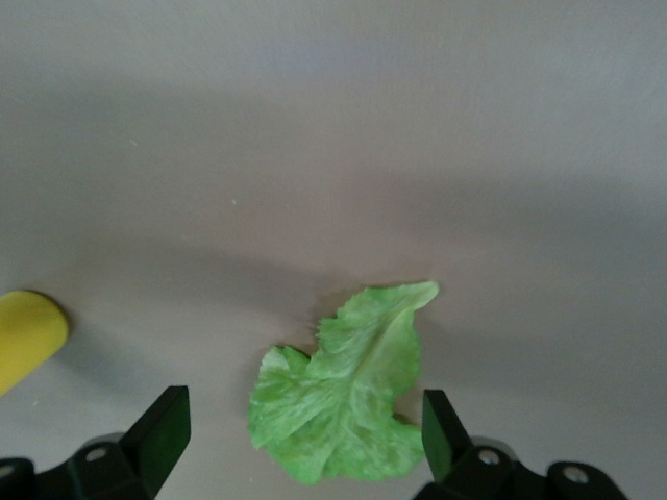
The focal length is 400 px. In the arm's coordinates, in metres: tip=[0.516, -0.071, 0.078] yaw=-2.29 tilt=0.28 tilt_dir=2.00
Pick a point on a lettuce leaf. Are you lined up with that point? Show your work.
Lettuce leaf: pixel (343, 400)
Spot straight below the gripper: (331, 306)
Gap right in the image ≈ 0.008 m
Gap up in the image ≈ -0.061 m
Image right, in the arm's axes = (cos(yaw), sin(yaw)) = (cos(-2.29), sin(-2.29)) = (-0.659, -0.752)
Image up, in the arm's axes = (-sin(yaw), cos(yaw)) = (0.752, -0.659)
Move = gap right × image right + gap up × image up = 0.008 × (-0.659, -0.752) + (-0.061) × (0.752, -0.659) = (-0.051, 0.034) m
Target = tip + move = (0.516, -0.071) + (-0.051, 0.034) = (0.465, -0.037) m
Length of the move = √((-0.051)² + 0.034²) = 0.061 m
Lined up (within 0.02 m)? 0.061 ≥ 0.02, so no
